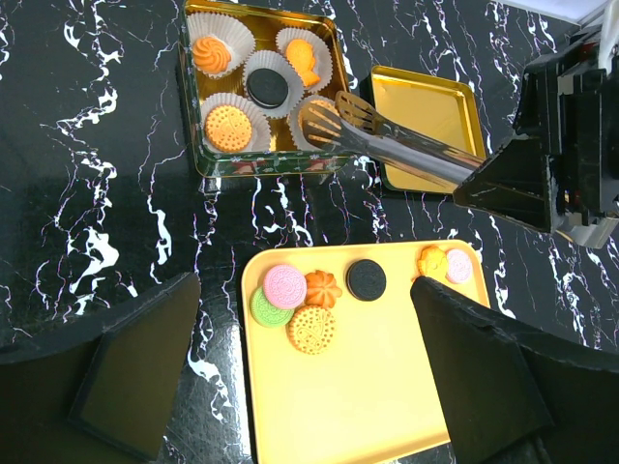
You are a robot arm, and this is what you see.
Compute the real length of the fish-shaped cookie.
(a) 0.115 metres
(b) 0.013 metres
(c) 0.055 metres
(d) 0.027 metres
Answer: (c)
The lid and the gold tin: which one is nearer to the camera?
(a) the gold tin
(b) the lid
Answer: (a)
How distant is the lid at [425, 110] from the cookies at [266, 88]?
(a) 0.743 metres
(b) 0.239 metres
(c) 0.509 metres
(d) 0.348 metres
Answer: (b)
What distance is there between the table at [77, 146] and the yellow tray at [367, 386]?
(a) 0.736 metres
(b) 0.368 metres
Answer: (b)
